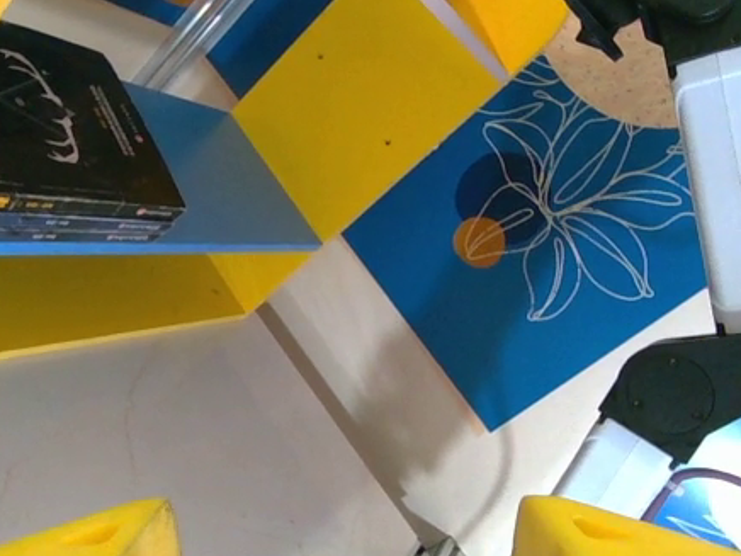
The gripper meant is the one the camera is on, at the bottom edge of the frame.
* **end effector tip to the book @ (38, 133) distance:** 37.2 cm
